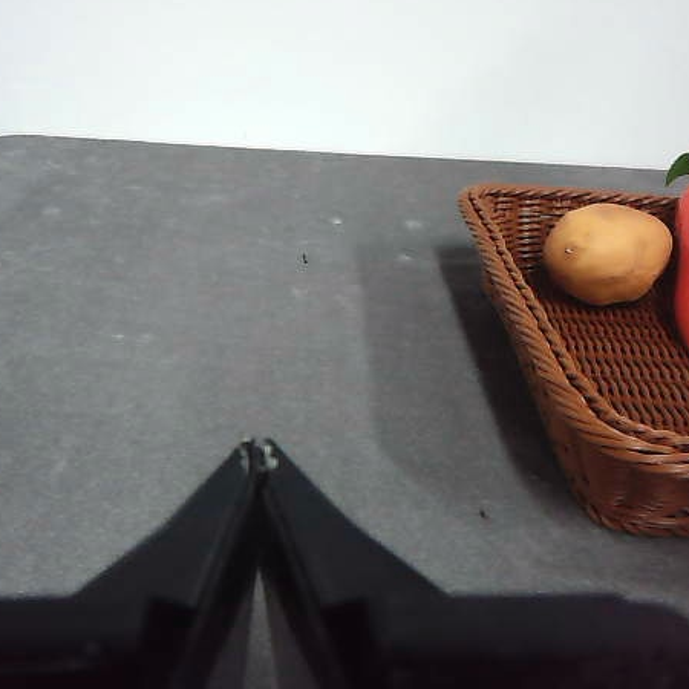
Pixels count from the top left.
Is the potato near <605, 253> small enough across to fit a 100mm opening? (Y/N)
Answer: Y
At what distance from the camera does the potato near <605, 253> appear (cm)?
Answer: Approx. 40.8cm
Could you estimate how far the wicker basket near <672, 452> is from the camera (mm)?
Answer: Approx. 246mm
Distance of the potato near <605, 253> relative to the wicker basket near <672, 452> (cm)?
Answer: Approx. 19.1cm
